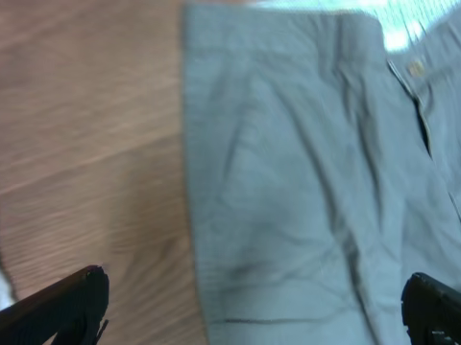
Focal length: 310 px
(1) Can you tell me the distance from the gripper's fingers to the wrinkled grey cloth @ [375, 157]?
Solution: 0.234 metres
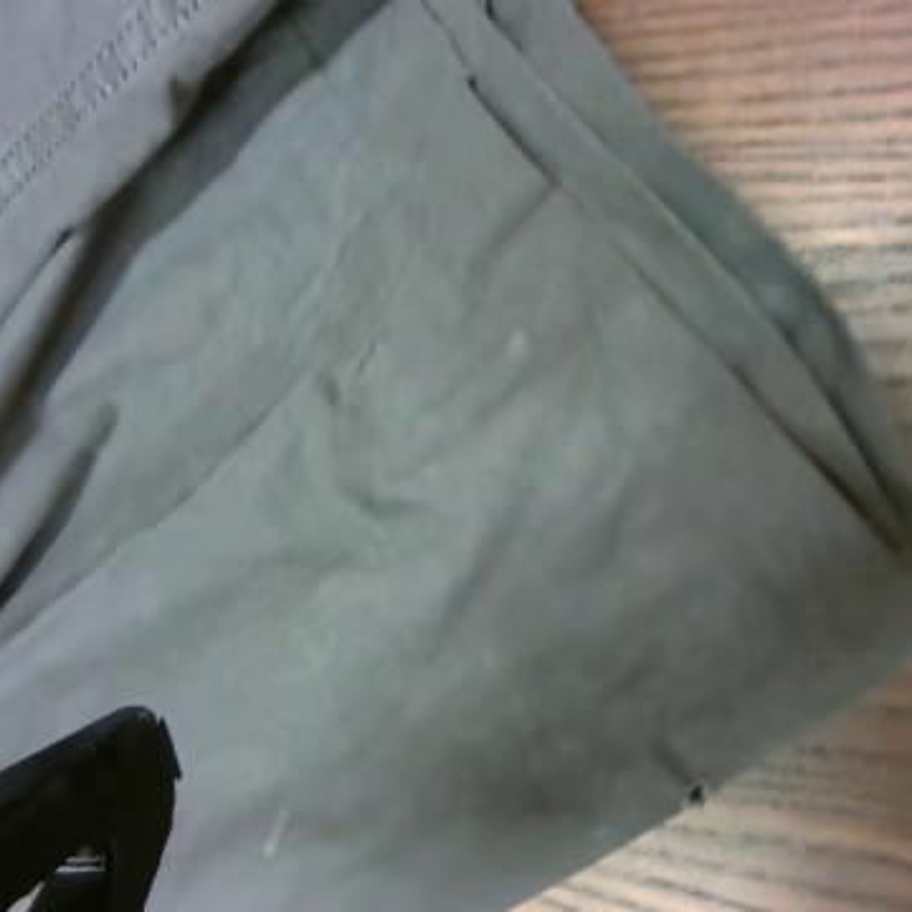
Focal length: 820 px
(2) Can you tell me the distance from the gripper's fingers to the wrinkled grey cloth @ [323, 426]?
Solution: 0.124 metres
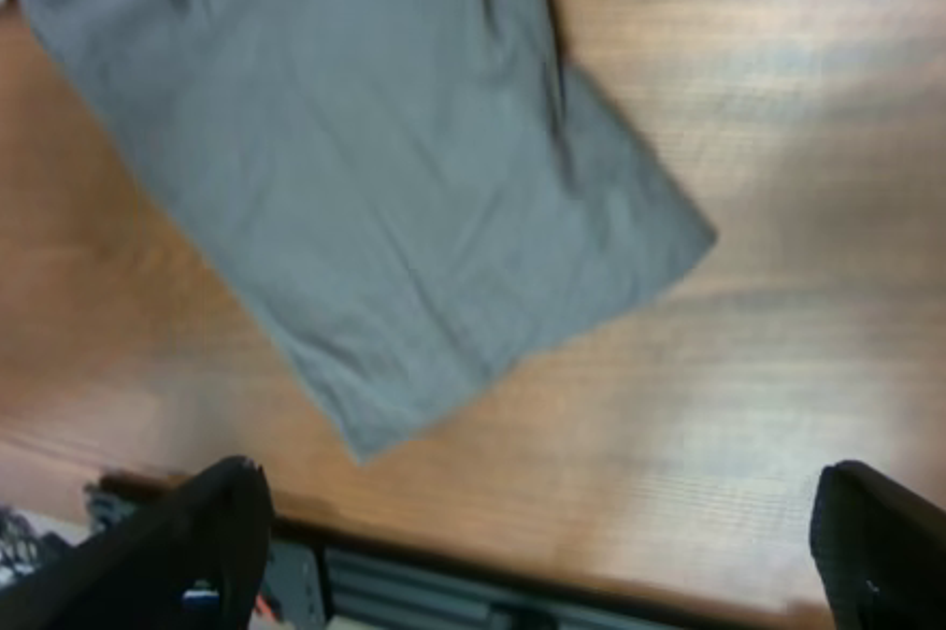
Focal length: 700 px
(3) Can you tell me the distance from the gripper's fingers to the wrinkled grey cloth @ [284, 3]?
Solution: 0.397 metres
